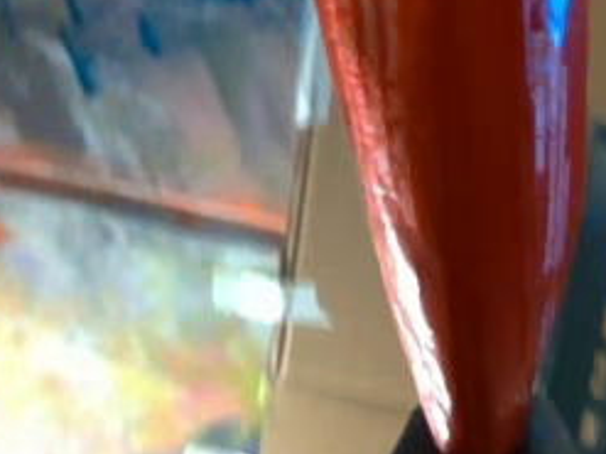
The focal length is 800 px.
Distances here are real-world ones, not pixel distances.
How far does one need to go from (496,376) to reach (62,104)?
1.074 m

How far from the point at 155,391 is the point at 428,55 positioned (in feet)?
3.608

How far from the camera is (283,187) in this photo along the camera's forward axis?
3.302 ft

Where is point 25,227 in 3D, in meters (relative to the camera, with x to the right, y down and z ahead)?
(-0.353, -0.003, 1.141)

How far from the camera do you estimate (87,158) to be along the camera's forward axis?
1.091 metres

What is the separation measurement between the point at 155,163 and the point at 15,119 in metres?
0.198

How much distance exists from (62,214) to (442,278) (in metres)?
1.093

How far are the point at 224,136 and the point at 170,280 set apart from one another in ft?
0.672

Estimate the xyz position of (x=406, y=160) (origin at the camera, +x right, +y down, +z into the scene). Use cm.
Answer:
(0.9, -0.6, 7.2)

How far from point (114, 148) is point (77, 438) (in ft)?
1.322

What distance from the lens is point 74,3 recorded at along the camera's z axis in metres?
1.053

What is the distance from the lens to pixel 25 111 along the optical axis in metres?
1.107

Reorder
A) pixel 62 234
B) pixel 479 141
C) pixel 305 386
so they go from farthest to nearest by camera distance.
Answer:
pixel 62 234, pixel 305 386, pixel 479 141

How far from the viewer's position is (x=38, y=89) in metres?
1.094

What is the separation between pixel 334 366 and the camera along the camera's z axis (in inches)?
40.38

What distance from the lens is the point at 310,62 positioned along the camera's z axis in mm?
963

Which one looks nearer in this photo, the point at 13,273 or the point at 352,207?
the point at 352,207

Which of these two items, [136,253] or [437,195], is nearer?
[437,195]

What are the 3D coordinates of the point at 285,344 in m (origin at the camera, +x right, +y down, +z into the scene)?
(-0.016, 0.148, 1.046)

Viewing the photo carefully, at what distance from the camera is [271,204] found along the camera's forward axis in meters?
1.016

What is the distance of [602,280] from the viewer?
47.8 centimetres

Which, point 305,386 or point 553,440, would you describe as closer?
point 553,440

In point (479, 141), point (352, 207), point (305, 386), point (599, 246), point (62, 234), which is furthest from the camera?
point (62, 234)
